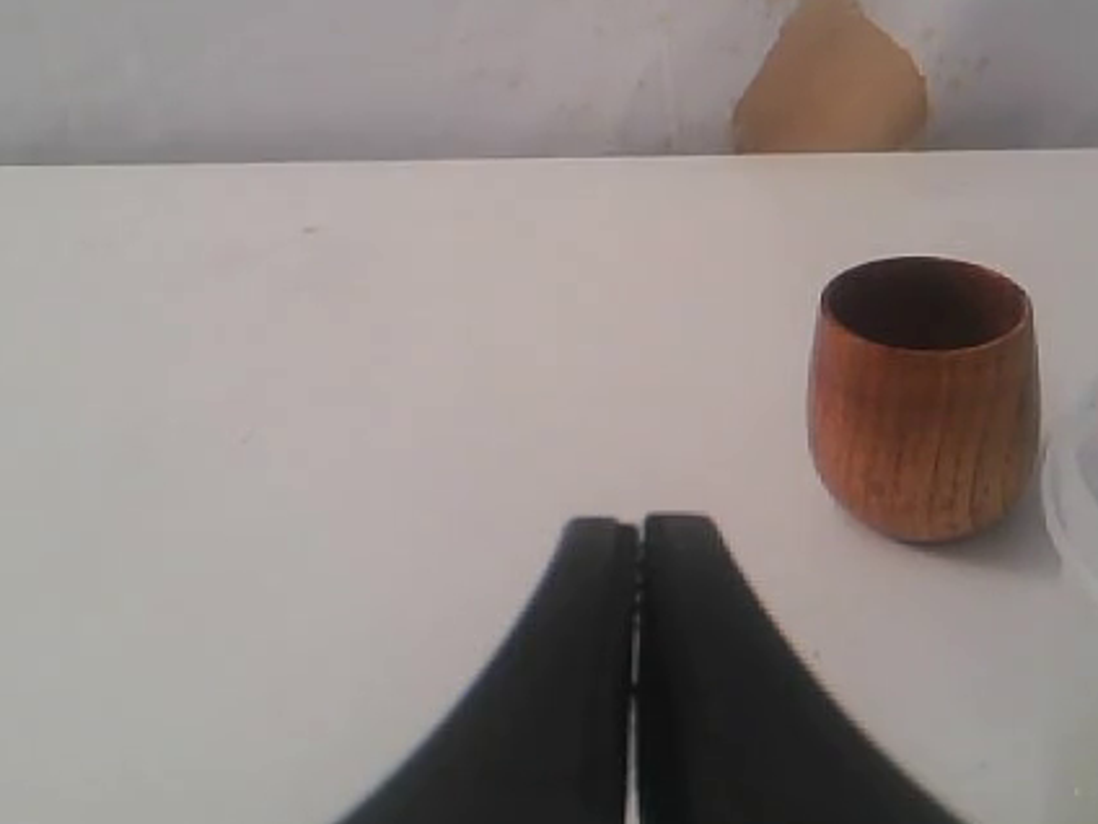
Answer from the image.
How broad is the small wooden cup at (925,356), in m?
0.070 m
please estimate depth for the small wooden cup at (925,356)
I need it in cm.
Around 37.9 cm.
